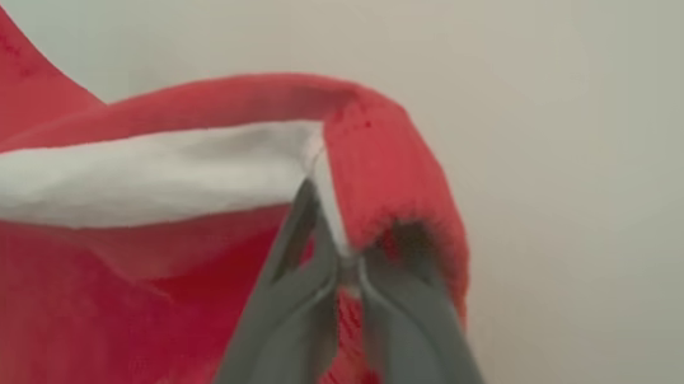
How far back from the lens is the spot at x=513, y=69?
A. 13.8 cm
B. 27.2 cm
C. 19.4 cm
B
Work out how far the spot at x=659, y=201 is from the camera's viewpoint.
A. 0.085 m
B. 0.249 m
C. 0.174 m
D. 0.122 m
B
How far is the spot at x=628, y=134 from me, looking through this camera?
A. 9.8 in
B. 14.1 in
A
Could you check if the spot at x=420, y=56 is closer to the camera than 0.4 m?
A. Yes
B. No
A
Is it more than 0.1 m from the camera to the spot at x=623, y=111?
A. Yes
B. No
A
